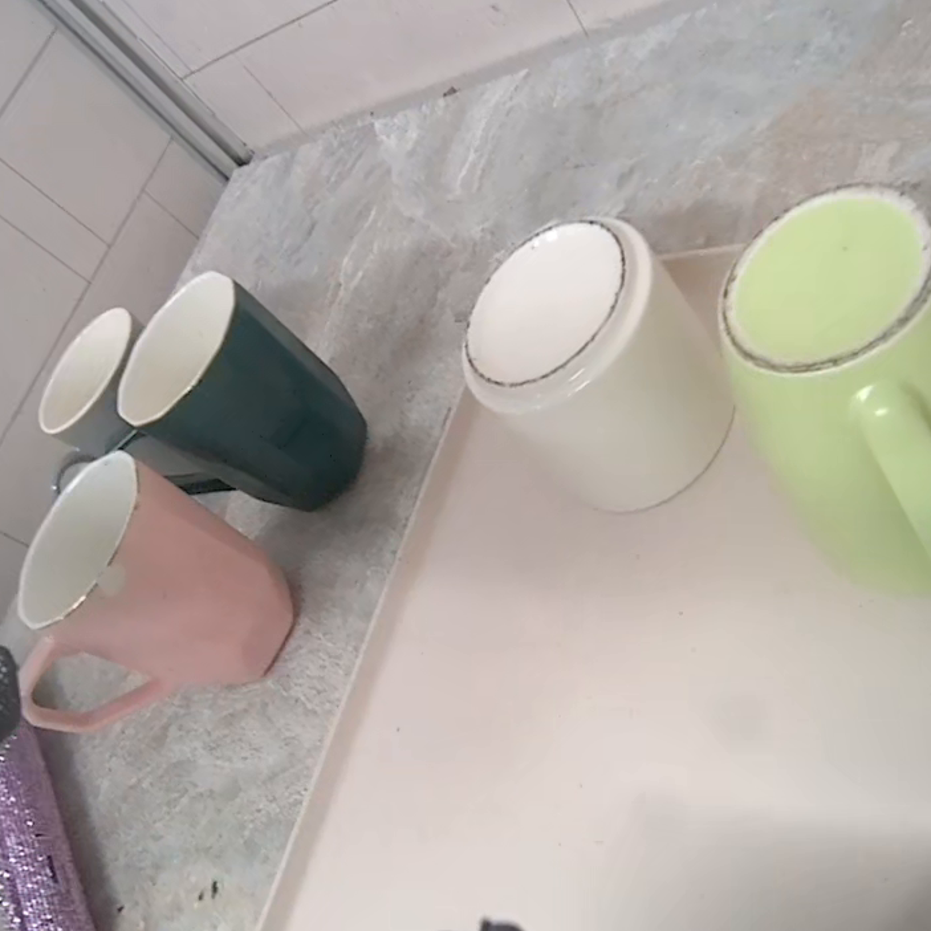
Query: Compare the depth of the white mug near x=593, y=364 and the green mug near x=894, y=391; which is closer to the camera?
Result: Going with the green mug.
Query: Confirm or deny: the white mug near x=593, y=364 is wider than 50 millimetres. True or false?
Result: true
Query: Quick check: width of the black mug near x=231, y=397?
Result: Approximately 79 millimetres.
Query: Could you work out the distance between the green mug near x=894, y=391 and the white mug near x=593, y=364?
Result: I get 111 millimetres.
